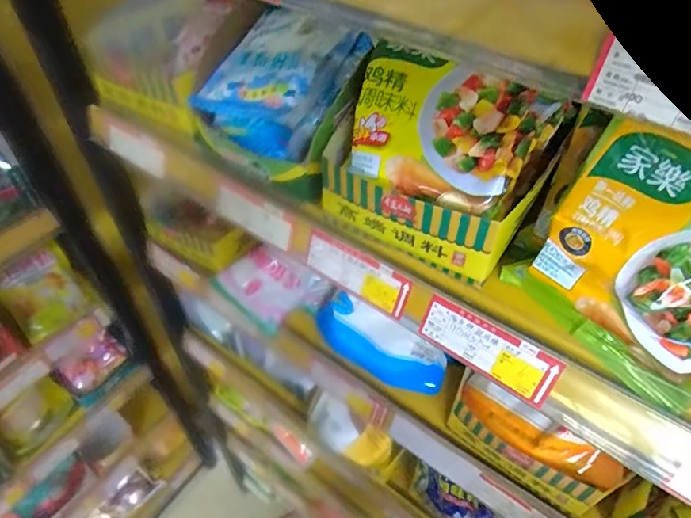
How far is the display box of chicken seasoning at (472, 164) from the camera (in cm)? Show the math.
Opposite edges: (346, 105), (537, 197)
True span ≈ 15.2 cm
Apparent span = √((537 - 346)² + (197 - 105)²) = 212 px
Focal length ≈ 460 px
Depth = focal length · true span / apparent span = 460 · 15.2 / 212 = 33.0 cm
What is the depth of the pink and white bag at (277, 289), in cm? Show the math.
Opposite edges: (211, 280), (330, 287)
True span ≈ 14.2 cm
Apparent span = √((330 - 211)² + (287 - 280)²) = 119 px
Depth = focal length · true span / apparent span = 460 · 14.2 / 119 = 54.9 cm
